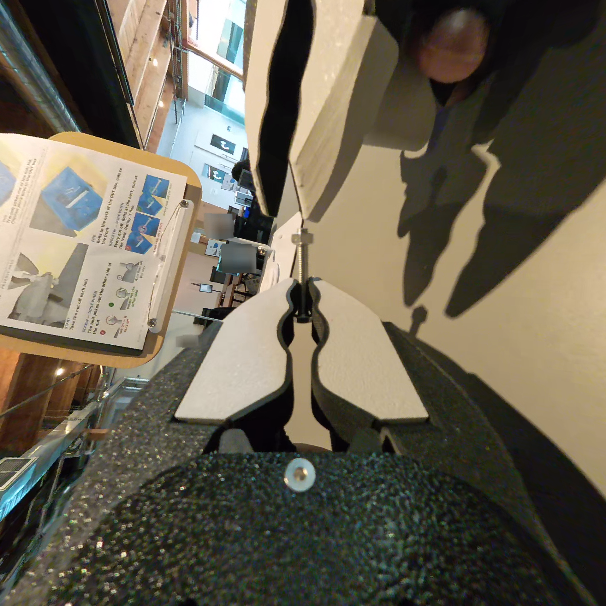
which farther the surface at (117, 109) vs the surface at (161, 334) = The surface at (117, 109)
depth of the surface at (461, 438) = 0.061 m
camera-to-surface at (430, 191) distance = 0.156 m
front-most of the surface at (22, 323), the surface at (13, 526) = The surface at (22, 323)
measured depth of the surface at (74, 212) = 0.380 m
